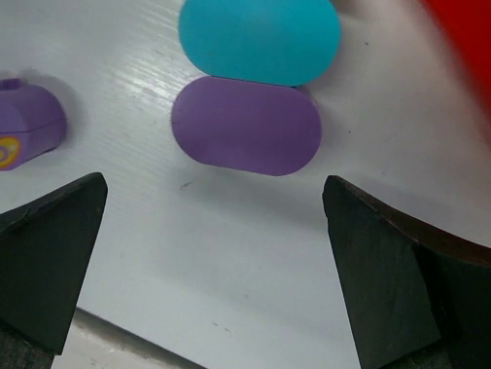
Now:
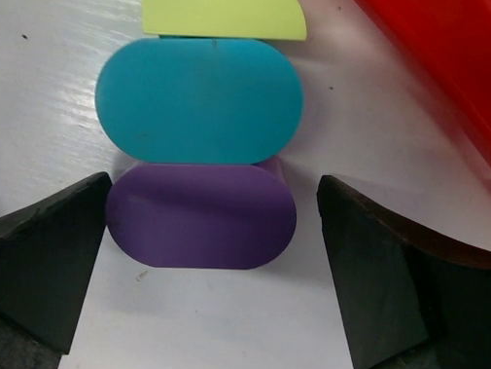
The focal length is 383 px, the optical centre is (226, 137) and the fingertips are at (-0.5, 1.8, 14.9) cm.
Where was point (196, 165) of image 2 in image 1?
[247, 83]
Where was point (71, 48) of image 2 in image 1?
out of view
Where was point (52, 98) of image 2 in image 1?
[140, 25]
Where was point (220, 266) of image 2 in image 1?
[254, 169]
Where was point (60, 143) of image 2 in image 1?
[140, 62]
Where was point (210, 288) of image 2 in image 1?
[240, 200]
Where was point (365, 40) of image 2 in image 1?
[400, 6]
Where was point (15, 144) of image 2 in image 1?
[105, 61]
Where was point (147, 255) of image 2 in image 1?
[197, 150]
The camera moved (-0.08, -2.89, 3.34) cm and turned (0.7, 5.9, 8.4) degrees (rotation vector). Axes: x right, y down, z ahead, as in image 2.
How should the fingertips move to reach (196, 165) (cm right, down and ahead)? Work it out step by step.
In image 1: (247, 83)
Lens distortion: small
Corrected for the turn = (247, 83) rotated by (-0.7, -5.9, -8.4) degrees = (200, 88)
Parallax in y = 88 - 165 = -77 px
Pixels from centre = 88 - 137 = -49 px
Depth = (focal length * move down - pixels from centre * move ahead) / parallax = (383 * (-2.89) - (-49) * 3.34) / (-77) = (-1106.87 - (-163.66)) / (-77) = -943.21 / (-77) = 12.2 cm
Right of the camera = (x - centre x) * depth / focal length = (196 - 226) * 12.2 / 383 = -1.0 cm
Down from the camera = (y - centre y) * depth / focal length = (165 - 137) * 12.2 / 383 = 0.9 cm
From the fingertips = (right, down, depth) - fingertips = (-1.0, 0.9, 12.2) - (-0.5, 1.8, 14.9) = (-0.5, -0.9, -2.7) cm
Would the fingertips close on that exact spot? no
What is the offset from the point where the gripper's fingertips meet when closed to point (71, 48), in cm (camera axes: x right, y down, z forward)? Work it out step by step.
In image 1: out of view, so can't triangulate
Depth by eye ≈ 14.3 cm
Right of the camera = (x - centre x) * depth / focal length = (71 - 226) * 14.3 / 383 = -5.8 cm
Down from the camera = (y - centre y) * depth / focal length = (48 - 137) * 14.3 / 383 = -3.3 cm
From the fingertips = (right, down, depth) - fingertips = (-5.8, -3.3, 14.3) - (-0.5, 1.8, 14.9) = (-5.3, -5.1, -0.6) cm
Would the fingertips close on that exact spot? no
